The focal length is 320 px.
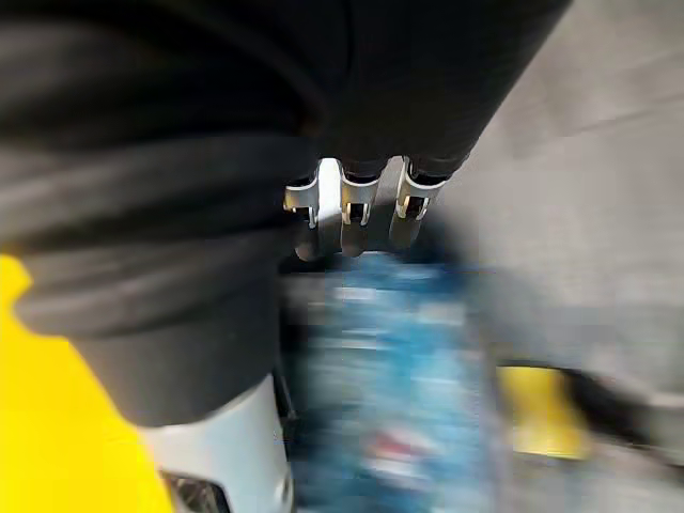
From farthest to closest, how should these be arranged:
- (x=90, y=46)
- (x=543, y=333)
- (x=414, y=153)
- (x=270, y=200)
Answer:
1. (x=543, y=333)
2. (x=414, y=153)
3. (x=270, y=200)
4. (x=90, y=46)

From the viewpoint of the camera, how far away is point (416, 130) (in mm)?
73

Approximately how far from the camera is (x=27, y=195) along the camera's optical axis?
0.128 ft

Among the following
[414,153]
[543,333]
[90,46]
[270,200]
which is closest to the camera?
[90,46]

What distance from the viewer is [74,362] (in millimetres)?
294

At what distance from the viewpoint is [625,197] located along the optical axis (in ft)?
1.554

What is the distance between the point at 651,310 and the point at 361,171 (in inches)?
20.46

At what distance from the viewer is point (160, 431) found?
0.054 metres

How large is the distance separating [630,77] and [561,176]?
0.630ft

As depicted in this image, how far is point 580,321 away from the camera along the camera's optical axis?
0.462 metres

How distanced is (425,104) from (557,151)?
2.081 ft

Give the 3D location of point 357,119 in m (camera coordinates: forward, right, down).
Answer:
(0.067, 0.005, -0.031)

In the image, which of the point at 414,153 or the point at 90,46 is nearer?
the point at 90,46

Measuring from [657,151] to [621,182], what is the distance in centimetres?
6.3

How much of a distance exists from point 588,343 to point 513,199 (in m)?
0.263

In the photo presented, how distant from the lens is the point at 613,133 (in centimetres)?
50.7

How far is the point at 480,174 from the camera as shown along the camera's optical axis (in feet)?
2.051

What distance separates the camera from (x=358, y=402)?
364 mm

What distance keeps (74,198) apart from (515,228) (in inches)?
24.68

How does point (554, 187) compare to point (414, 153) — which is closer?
point (414, 153)

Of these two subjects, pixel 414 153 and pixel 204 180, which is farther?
pixel 414 153

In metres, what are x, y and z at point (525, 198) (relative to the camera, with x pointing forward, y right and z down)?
(0.562, 0.338, -0.124)

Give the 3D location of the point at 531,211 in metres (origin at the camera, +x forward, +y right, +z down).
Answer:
(0.549, 0.341, -0.100)
